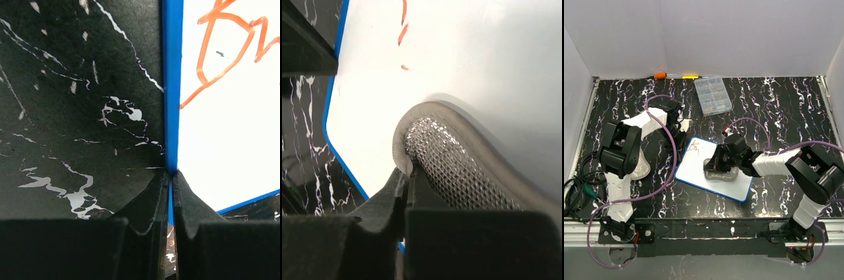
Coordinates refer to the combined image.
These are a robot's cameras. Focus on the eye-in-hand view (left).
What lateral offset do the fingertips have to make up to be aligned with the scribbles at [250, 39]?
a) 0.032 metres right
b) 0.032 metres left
a
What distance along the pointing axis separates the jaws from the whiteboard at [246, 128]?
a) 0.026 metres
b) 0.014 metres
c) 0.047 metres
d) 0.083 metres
b
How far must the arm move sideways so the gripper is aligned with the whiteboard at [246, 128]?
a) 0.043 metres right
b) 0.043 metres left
a
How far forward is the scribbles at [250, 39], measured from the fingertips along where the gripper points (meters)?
0.012 metres
